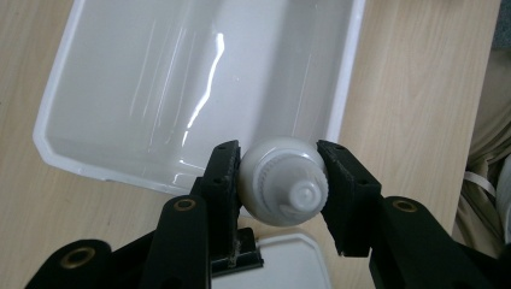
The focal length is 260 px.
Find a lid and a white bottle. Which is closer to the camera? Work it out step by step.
Lid: at (293, 270), depth ≈ 23.8 cm
White bottle: at (282, 187), depth ≈ 8.0 cm
Depths: 8.0 < 23.8
Closer to the camera: white bottle
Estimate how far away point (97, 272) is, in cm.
5.1
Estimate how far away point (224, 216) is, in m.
0.077
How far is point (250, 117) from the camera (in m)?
0.284
